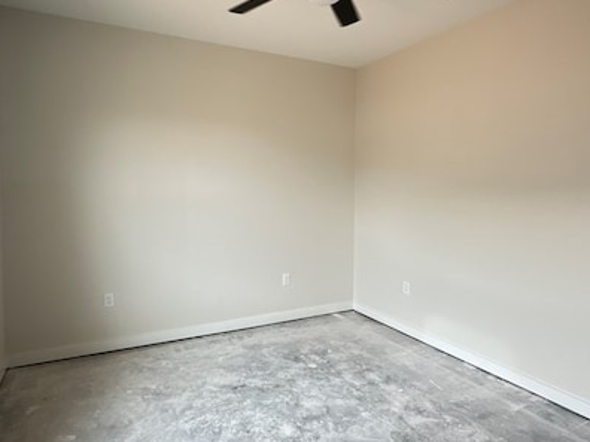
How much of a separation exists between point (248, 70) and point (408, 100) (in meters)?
1.52

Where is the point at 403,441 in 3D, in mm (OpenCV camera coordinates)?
(573, 1182, 2171)

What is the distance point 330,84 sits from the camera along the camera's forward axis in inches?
159

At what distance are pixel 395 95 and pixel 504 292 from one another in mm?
1985

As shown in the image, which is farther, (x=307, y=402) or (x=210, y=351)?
(x=210, y=351)

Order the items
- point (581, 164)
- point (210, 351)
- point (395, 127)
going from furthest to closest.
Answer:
point (395, 127)
point (210, 351)
point (581, 164)

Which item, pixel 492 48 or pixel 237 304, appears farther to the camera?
pixel 237 304

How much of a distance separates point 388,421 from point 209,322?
5.98 feet

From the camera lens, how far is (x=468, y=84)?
120 inches

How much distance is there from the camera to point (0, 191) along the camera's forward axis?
2.64m

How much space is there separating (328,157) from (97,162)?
2249 millimetres

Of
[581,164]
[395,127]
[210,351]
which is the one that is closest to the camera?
[581,164]

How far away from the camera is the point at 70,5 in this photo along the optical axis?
2578mm

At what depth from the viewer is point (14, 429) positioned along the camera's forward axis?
2103mm

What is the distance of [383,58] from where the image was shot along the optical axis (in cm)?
382

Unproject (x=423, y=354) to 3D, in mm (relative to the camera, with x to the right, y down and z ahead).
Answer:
(1041, 1089, 3277)

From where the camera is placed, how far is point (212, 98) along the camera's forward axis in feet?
11.1

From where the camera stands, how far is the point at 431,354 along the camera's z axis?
3283 millimetres

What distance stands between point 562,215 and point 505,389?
123 centimetres

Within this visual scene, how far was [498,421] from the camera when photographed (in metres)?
2.39

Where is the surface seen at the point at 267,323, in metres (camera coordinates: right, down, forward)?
(-0.29, 1.01, 3.85)

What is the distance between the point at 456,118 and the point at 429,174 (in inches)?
20.4

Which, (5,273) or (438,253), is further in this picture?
(438,253)
